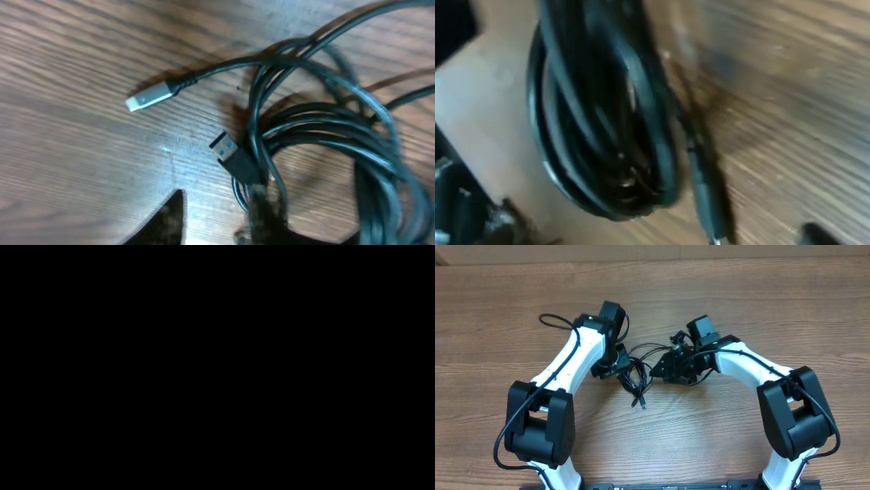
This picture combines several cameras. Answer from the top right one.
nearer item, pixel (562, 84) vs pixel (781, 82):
Pixel (781, 82)
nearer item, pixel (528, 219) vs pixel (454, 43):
Pixel (454, 43)
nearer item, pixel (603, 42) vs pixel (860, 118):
Pixel (860, 118)
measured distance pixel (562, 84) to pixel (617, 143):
3.1 centimeters
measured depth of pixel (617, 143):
17.9 centimeters
